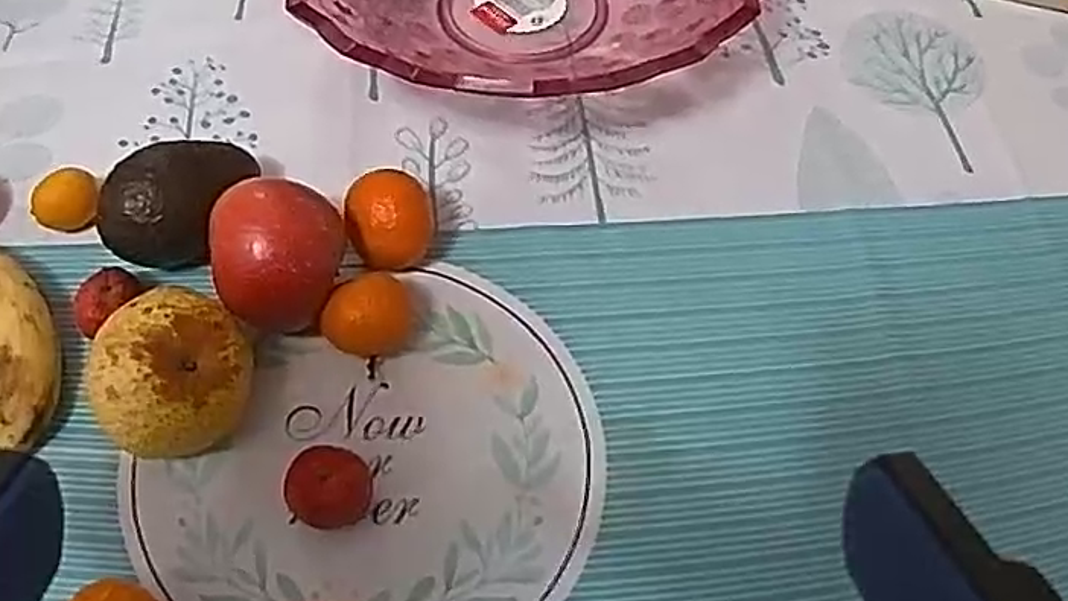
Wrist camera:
Put a dot at the midpoint of the dark avocado at 158,192 and the small red fruit at 327,487: is the small red fruit at 327,487 to the dot's left or right?
right

From the camera's view, is it untrue that the dark avocado at 158,192 is not to the right of the small red fruit at 327,487?
no

